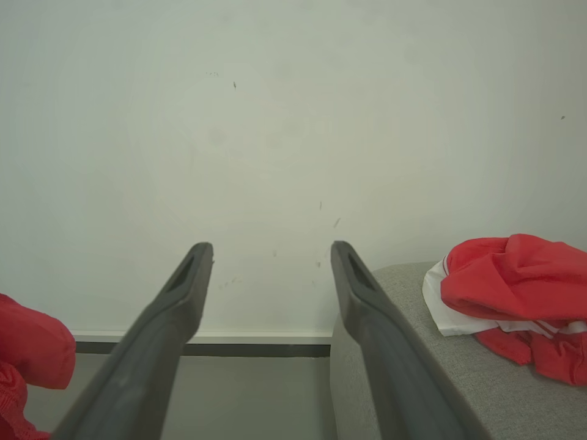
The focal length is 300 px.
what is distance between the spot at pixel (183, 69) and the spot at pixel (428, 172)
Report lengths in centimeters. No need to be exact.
45 cm.
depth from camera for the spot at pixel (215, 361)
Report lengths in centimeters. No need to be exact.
66 cm.
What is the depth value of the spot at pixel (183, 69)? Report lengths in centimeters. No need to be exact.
48 cm.
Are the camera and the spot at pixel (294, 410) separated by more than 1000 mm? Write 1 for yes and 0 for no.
0
